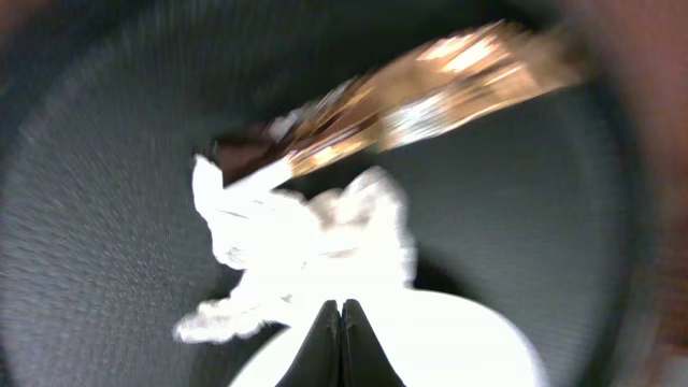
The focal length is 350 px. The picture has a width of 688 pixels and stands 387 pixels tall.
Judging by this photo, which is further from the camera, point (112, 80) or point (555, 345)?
point (555, 345)

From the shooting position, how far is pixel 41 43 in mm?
130

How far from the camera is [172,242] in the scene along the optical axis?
0.157 metres

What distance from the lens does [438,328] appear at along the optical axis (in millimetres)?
191

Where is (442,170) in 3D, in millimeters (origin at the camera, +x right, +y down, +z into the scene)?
(50, -12, 178)

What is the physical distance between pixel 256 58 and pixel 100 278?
0.392 ft

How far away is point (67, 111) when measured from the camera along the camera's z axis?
0.453 ft

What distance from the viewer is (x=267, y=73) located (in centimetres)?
15.1

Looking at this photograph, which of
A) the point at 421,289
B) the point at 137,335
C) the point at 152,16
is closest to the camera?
the point at 152,16

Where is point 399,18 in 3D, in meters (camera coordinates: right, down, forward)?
(0.024, -0.079, 0.157)

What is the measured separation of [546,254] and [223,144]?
187mm

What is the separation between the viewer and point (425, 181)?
177 mm

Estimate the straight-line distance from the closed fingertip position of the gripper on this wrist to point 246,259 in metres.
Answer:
0.078

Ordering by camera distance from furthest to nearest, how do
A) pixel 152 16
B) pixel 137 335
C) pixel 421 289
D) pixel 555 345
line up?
pixel 555 345
pixel 421 289
pixel 137 335
pixel 152 16

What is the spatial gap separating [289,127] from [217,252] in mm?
69

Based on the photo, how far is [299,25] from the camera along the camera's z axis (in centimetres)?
15.0

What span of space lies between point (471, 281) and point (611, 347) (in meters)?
0.117

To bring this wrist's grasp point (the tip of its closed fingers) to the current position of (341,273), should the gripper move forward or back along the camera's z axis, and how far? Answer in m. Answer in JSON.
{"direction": "forward", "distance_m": 0.071}

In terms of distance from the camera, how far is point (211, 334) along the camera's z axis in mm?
169

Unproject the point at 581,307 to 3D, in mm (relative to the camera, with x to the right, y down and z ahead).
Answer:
(147, 71, 216)

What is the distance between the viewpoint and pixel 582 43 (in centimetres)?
18.3

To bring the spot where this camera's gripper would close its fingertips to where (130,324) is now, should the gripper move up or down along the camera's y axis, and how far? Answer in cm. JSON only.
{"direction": "down", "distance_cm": 2.6}

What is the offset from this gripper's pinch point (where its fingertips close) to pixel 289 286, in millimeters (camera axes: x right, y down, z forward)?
(-25, 10, 69)

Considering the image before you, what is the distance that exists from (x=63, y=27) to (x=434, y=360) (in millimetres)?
231

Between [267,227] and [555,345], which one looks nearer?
[267,227]

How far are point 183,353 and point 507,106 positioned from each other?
20.3 cm

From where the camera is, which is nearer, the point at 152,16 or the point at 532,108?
the point at 152,16
